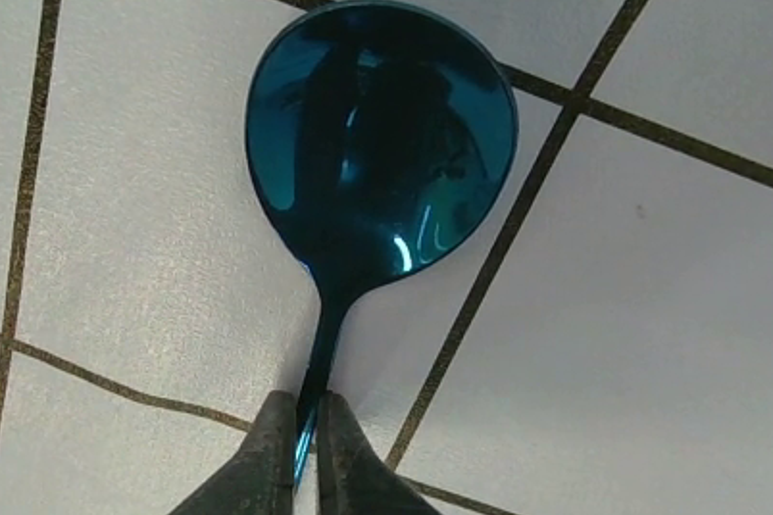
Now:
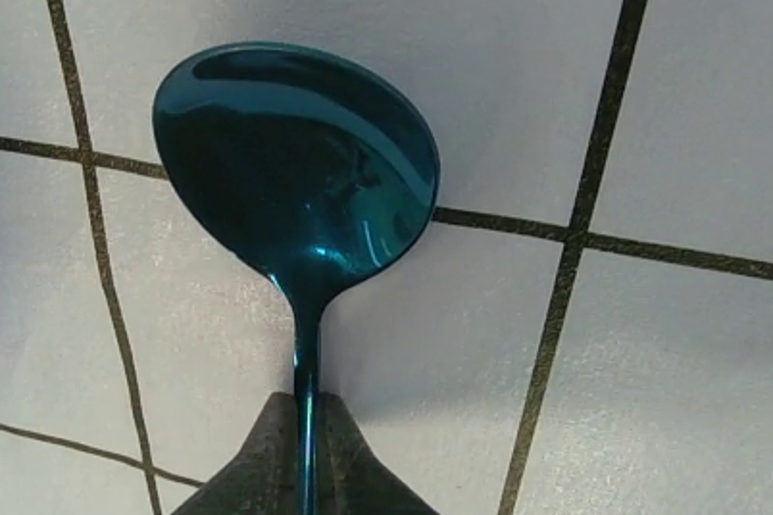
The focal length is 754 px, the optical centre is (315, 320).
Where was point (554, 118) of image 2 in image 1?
[387, 401]
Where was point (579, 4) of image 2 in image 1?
[417, 341]
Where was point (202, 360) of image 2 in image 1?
[61, 511]
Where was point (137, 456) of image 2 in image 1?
out of view
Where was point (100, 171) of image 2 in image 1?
[17, 355]
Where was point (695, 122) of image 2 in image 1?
[474, 422]
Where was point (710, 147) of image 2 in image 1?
[480, 438]
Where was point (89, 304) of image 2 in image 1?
out of view
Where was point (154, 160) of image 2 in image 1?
[71, 359]
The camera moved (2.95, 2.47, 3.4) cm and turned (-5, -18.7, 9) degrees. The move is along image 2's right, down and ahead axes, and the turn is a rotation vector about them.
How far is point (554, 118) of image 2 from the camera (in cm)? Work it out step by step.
In image 1: (387, 401)
Lens distortion: small
Corrected for the turn = (387, 401) rotated by (5, 18.7, -9) degrees = (659, 305)
Shift in y = 305 - 118 = 187 px
Pixels from centre = 305 - 320 = -15 px
Depth = (focal length × move down - pixels from centre × move ahead) / shift = (754 × 2.47 - (-15) × 3.4) / 187 = (1862.38 - (-51)) / 187 = 1913.38 / 187 = 10.2 cm
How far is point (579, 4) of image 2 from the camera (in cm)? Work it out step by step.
In image 1: (417, 341)
Lens distortion: small
Corrected for the turn = (417, 341) rotated by (5, 18.7, -9) degrees = (686, 235)
Shift in y = 235 - 4 = 231 px
Pixels from centre = 235 - 320 = -85 px
Depth = (focal length × move down - pixels from centre × move ahead) / shift = (754 × 2.47 - (-85) × 3.4) / 231 = (1862.38 - (-289)) / 231 = 2151.38 / 231 = 9.3 cm
